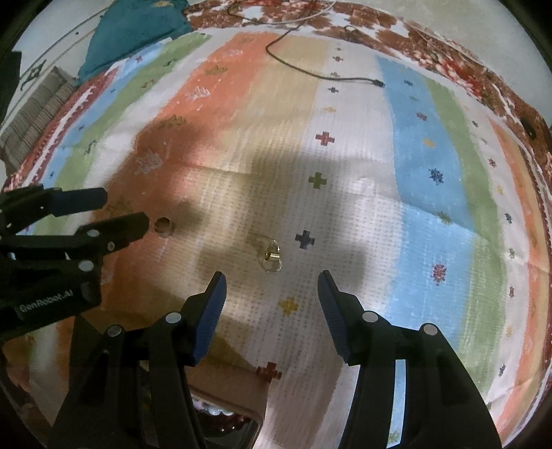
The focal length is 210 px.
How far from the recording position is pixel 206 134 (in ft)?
0.71

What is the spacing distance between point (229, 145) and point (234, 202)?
6.9cm

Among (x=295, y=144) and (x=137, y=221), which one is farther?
(x=295, y=144)

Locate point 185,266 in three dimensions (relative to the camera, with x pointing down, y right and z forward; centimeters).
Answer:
(3.4, -7.7, 16.7)

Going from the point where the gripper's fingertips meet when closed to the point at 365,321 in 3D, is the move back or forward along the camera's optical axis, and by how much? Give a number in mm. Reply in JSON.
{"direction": "back", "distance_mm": 56}

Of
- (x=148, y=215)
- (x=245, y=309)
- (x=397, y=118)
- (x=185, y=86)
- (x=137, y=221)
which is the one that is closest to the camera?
(x=137, y=221)

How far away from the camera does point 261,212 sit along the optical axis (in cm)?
18.4

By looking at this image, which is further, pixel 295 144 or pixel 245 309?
pixel 295 144

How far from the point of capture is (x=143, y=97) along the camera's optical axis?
254mm

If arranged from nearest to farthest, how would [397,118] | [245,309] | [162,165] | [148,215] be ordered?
1. [245,309]
2. [148,215]
3. [162,165]
4. [397,118]

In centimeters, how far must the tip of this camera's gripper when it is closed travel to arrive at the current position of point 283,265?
3.9

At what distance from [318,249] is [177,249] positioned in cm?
12.1

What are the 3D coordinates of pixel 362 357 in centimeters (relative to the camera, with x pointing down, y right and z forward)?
(4.8, 3.2, 6.2)

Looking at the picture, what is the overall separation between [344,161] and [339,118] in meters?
0.07

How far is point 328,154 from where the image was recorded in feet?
0.66

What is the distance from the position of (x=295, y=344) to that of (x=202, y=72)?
390mm

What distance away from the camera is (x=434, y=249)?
0.16 metres

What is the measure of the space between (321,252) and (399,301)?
8.3 centimetres

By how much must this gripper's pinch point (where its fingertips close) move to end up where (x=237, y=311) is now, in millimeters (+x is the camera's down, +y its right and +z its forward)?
(30, -31, 26)

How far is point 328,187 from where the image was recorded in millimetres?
188

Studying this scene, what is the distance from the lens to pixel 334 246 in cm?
17.0

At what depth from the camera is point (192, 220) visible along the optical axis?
182 millimetres

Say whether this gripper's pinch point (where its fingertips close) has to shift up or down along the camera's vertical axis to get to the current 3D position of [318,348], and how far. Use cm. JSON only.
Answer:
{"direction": "down", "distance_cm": 5.7}

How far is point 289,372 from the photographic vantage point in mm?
135

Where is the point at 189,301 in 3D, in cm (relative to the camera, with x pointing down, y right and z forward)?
(3.4, -4.0, 8.8)

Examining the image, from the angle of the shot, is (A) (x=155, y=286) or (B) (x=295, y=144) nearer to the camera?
(A) (x=155, y=286)

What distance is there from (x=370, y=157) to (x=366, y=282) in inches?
5.06
